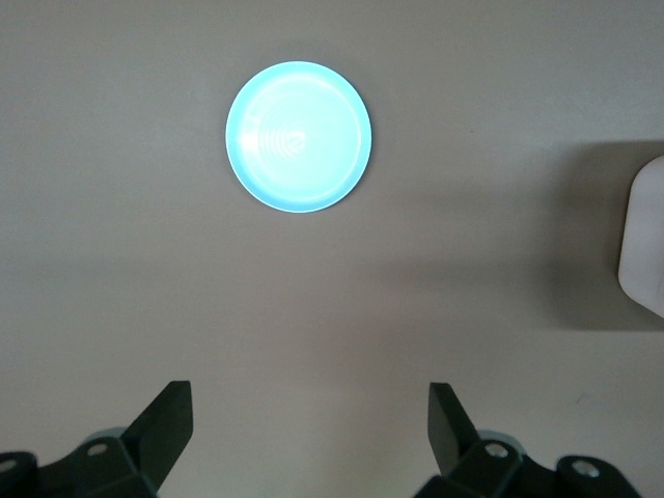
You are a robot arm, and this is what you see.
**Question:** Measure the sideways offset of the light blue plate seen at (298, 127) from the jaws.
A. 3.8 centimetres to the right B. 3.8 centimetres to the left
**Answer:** B. 3.8 centimetres to the left

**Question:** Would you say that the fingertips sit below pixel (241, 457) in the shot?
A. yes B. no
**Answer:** B. no

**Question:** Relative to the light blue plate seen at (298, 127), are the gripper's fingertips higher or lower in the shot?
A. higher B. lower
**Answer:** B. lower

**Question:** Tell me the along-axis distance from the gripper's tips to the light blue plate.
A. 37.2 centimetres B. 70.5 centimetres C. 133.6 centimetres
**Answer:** A. 37.2 centimetres

